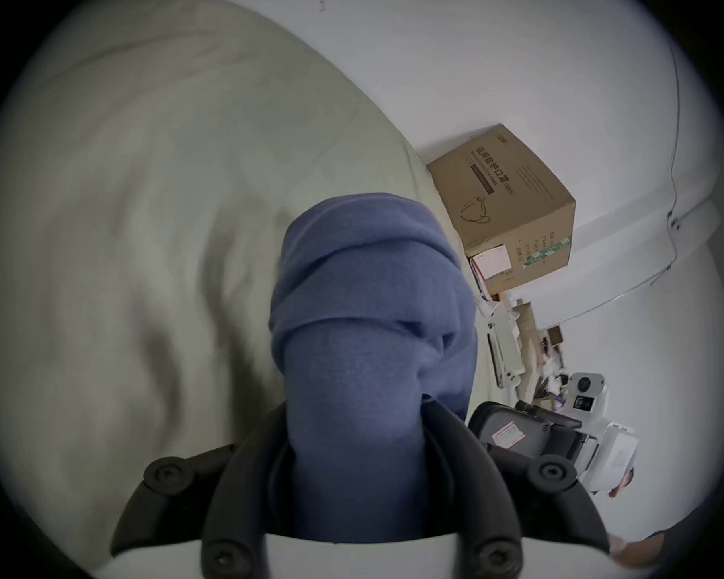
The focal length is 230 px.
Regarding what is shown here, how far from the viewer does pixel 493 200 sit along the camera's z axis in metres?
0.761

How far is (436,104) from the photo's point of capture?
767 millimetres

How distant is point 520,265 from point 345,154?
3.156 ft

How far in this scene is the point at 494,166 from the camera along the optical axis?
79.1 cm

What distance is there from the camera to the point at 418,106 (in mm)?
781

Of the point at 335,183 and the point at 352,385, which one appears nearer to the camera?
the point at 352,385

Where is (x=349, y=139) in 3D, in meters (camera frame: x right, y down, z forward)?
(-0.018, -0.213, 0.277)

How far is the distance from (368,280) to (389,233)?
23 millimetres

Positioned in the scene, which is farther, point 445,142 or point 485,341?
point 445,142

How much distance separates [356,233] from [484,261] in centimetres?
89.3

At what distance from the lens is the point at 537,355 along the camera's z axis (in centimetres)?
136.5

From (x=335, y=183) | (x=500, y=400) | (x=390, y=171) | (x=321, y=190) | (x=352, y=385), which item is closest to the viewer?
(x=352, y=385)

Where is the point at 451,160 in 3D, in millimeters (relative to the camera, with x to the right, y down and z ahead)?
(450, -649, 969)

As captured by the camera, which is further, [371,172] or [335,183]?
[371,172]

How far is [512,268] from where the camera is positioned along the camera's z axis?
88.5 centimetres

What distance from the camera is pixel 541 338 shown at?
204.4 cm

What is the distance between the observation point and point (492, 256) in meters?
0.802

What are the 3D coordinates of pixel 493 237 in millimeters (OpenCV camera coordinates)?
(476, -191, 722)

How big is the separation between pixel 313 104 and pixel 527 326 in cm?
183.3

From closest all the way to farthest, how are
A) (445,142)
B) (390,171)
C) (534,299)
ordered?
1. (390,171)
2. (445,142)
3. (534,299)

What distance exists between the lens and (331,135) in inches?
9.24

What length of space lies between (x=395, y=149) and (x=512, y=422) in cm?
62.6

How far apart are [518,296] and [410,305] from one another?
9.313 ft
